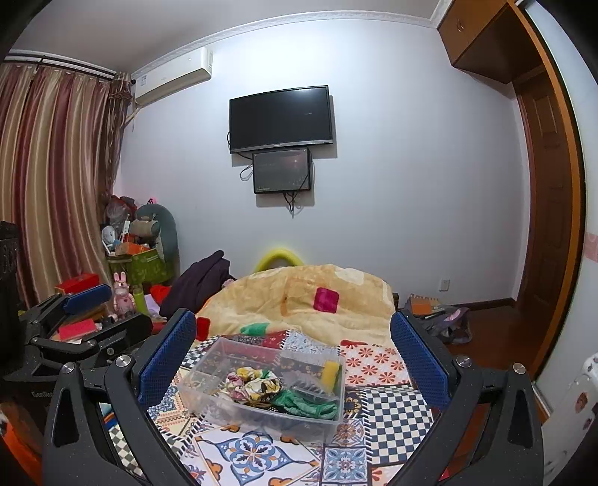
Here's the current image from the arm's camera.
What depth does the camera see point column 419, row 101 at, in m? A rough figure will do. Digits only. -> 1.2
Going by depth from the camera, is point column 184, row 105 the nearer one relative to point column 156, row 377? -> No.
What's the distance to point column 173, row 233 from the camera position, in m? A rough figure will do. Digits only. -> 1.7
